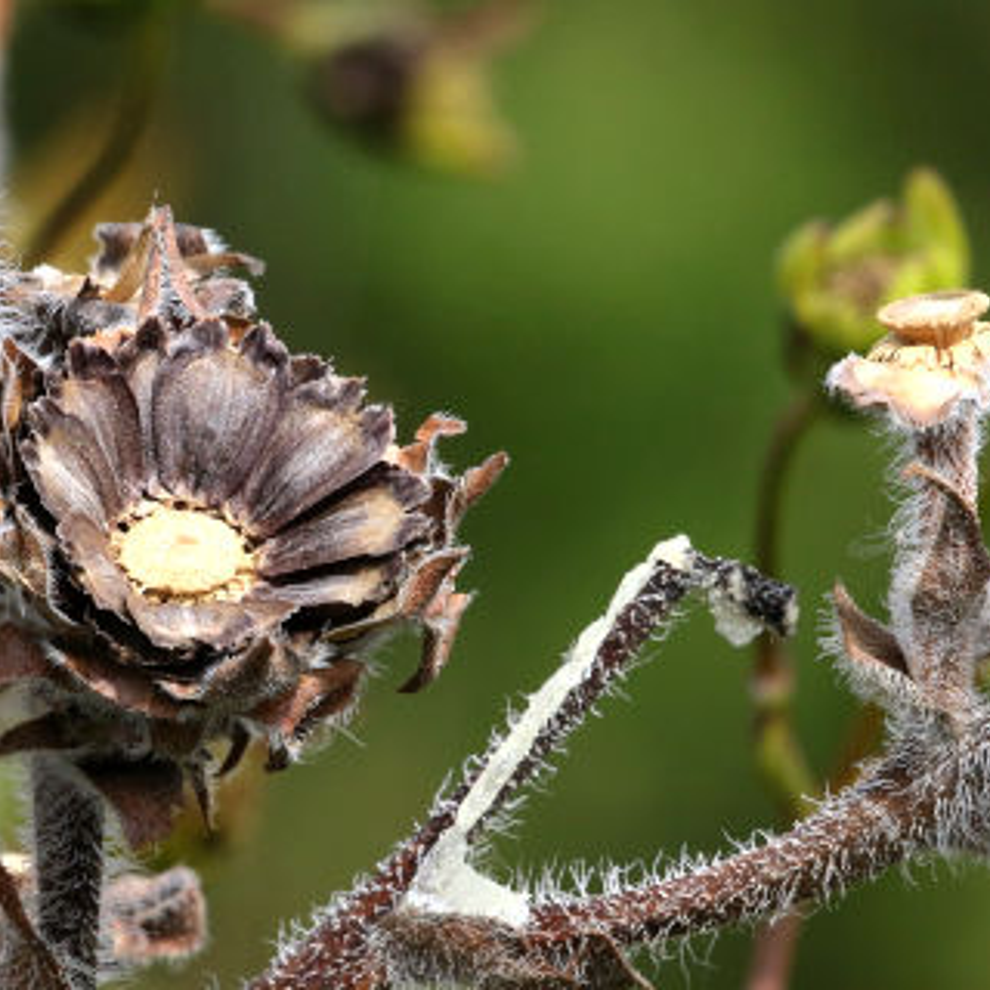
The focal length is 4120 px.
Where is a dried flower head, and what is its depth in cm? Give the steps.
Position in the image: (190, 533)
Endpoints: (128, 836), (245, 261)
Size in pixels = sqrt((245 - 128)^2 + (836 - 261)^2) = 587 px
Physical size: about 1.5 cm
Depth = focal length * physical size / size in pixels = 4120 * 1.5 / 587 = 10.5 cm
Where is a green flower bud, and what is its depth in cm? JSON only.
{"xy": [870, 264], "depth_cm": 15.3}
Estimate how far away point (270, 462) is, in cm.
10.5
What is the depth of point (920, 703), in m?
0.107
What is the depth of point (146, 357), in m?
0.104
